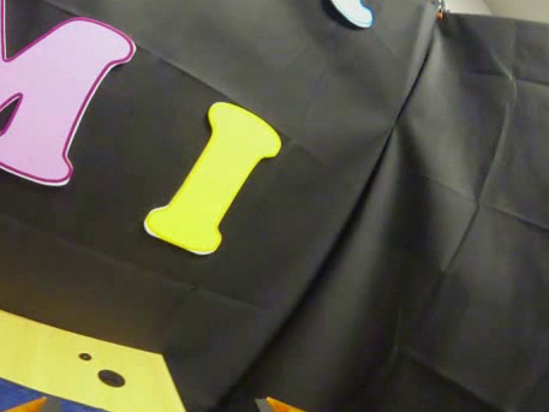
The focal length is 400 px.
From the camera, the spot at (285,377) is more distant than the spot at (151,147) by 248 millimetres.
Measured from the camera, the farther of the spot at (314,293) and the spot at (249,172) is the spot at (314,293).
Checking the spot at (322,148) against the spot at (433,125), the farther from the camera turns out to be the spot at (433,125).
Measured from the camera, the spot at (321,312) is 922 millimetres away.
